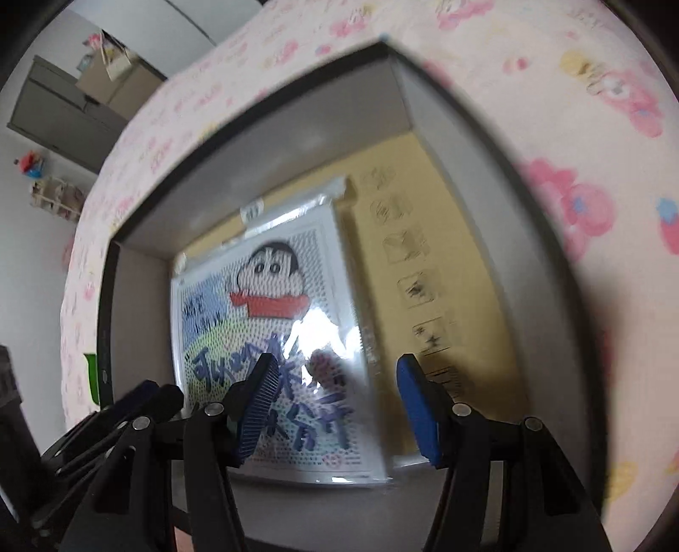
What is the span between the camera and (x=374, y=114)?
153mm

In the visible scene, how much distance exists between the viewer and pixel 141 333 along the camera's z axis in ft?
0.663

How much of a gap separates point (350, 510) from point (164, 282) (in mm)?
281

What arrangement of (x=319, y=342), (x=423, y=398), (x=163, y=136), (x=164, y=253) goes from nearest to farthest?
(x=423, y=398), (x=319, y=342), (x=164, y=253), (x=163, y=136)

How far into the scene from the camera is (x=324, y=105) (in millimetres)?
142

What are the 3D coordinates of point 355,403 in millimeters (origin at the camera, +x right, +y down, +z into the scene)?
(10, 65, 144)

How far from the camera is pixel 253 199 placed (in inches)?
8.42

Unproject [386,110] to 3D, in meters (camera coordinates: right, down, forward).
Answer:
(0.034, -0.128, 0.151)

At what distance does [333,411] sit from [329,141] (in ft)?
0.608

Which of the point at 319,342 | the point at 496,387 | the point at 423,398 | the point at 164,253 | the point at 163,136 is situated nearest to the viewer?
the point at 423,398

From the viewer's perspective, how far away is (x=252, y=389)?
0.091m

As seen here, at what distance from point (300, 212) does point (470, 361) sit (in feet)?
0.496

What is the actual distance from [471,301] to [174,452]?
15.8 centimetres

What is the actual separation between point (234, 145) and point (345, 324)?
146 mm

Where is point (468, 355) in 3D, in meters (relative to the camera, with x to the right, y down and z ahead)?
(0.074, 0.035, 0.132)

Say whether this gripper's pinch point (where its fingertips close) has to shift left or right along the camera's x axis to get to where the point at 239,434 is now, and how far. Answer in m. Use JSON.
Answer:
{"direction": "left", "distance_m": 0.032}

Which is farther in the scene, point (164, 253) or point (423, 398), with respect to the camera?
point (164, 253)

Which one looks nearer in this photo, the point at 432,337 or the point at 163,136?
the point at 432,337

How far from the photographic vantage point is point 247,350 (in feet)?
0.581

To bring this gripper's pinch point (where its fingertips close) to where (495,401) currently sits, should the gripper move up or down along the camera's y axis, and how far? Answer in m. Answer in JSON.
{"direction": "down", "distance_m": 0.025}

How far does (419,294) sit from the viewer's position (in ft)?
0.491

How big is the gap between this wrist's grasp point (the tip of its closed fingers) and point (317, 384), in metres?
0.034

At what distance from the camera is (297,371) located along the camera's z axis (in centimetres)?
16.0

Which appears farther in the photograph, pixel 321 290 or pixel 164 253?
pixel 164 253

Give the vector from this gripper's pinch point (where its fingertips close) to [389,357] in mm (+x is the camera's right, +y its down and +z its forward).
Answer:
(30, 2, 20)

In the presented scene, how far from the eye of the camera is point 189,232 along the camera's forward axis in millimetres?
229

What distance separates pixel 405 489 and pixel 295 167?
0.246 m
